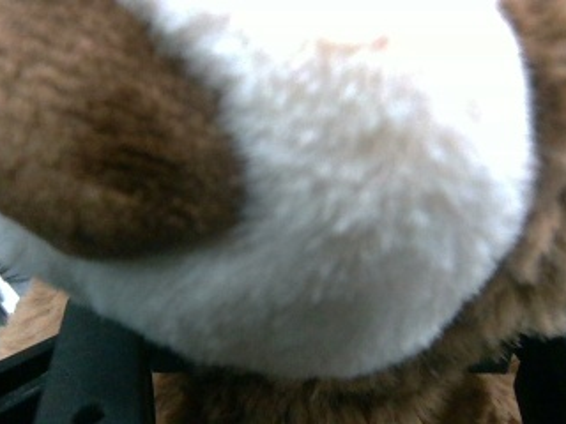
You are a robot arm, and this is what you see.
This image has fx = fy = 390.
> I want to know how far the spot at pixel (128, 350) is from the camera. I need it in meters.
Roughly 0.064 meters.
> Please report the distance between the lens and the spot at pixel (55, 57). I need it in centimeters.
Roughly 4.2 centimeters.
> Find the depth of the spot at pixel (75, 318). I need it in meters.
Roughly 0.070 meters.
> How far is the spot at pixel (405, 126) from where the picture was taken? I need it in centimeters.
Roughly 4.2 centimeters.
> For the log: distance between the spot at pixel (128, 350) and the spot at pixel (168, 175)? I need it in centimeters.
Roughly 3.6 centimeters.
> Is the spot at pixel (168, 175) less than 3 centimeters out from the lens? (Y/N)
N.
